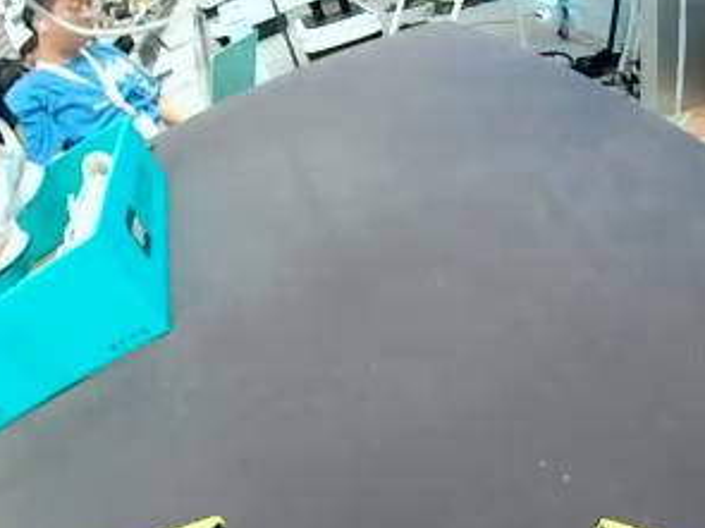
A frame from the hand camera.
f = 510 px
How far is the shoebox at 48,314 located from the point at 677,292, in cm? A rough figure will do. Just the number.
58

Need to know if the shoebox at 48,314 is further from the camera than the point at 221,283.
no

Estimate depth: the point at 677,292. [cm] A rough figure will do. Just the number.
35

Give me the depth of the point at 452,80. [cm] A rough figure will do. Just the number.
77

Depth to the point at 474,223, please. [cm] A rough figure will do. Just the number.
49

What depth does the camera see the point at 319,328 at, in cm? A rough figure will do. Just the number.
44

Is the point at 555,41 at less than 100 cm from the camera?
no

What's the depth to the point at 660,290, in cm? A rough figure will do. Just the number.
36

